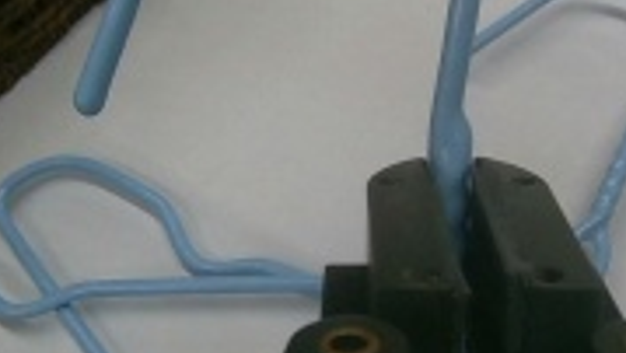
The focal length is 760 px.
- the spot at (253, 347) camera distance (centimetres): 20
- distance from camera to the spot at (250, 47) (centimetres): 25
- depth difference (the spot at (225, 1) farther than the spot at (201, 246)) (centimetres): 4
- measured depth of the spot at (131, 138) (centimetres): 25
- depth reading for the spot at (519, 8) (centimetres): 23
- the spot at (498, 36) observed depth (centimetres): 23
